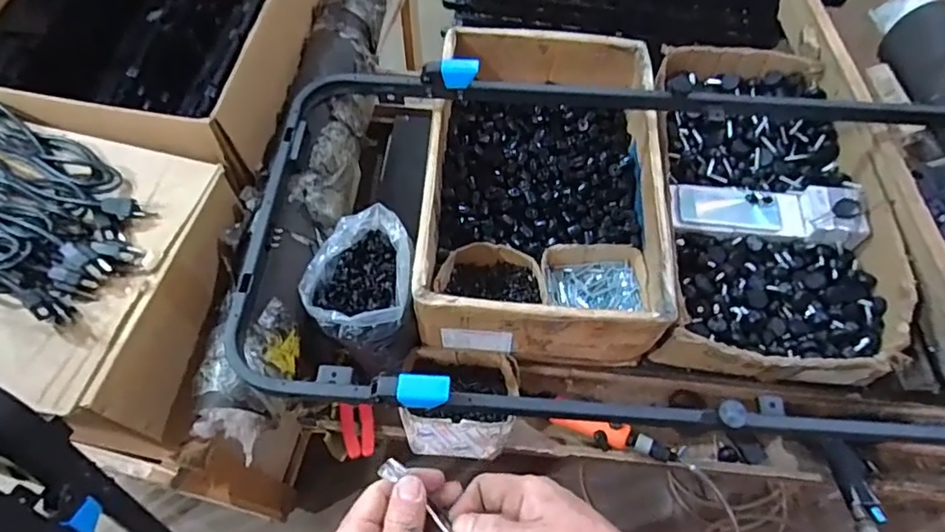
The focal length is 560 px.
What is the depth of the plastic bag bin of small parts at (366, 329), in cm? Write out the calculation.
Opposite edges: (374, 203), (374, 375)
True span ≈ 24.9 cm
Apparent span = 375 - 203 = 172 px
Depth = focal length × true span / apparent span = 560 × 24.9 / 172 = 81.1 cm
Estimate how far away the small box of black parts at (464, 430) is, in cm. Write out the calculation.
Opposite edges: (399, 418), (515, 418)
True span ≈ 16.6 cm
Apparent span = 515 - 399 = 116 px
Depth = focal length × true span / apparent span = 560 × 16.6 / 116 = 80.1 cm
